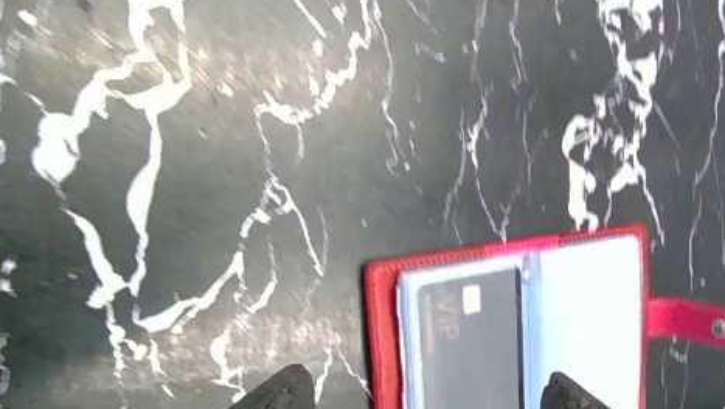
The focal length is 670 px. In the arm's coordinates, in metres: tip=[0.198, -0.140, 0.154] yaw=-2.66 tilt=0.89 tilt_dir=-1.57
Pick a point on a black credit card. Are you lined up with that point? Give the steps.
Black credit card: pixel (468, 308)
Going straight down, the gripper lands at: (256, 303)
Error right in the image ≈ 0.094 m
Error up in the image ≈ -0.006 m
Image right, in the arm's axes = (cos(yaw), sin(yaw)) = (cos(-2.66), sin(-2.66)) = (-0.886, -0.463)
Image up, in the arm's axes = (-sin(yaw), cos(yaw)) = (0.463, -0.886)
Move = error right · image right + error up · image up = 0.094 · (-0.886, -0.463) + (-0.006) · (0.463, -0.886) = (-0.086, -0.038) m
Target = tip + move = (0.198, -0.140) + (-0.086, -0.038) = (0.112, -0.178) m
Distance to move = √((-0.086)² + (-0.038)²) = 0.094 m
Lined up (within 0.02 m)? 0.094 ≥ 0.02, so no
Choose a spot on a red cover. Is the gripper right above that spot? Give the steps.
Red cover: pixel (682, 319)
Going straight down, the gripper lands at: (256, 303)
Error right in the image ≈ 0.227 m
Error up in the image ≈ -0.021 m
Image right, in the arm's axes = (cos(yaw), sin(yaw)) = (cos(-2.66), sin(-2.66)) = (-0.886, -0.463)
Image up, in the arm's axes = (-sin(yaw), cos(yaw)) = (0.463, -0.886)
Move = error right · image right + error up · image up = 0.227 · (-0.886, -0.463) + (-0.021) · (0.463, -0.886) = (-0.211, -0.086) m
Target = tip + move = (0.198, -0.140) + (-0.211, -0.086) = (-0.013, -0.226) m
Distance to move = √((-0.211)² + (-0.086)²) = 0.228 m
Lined up (within 0.02 m)? 0.228 ≥ 0.02, so no
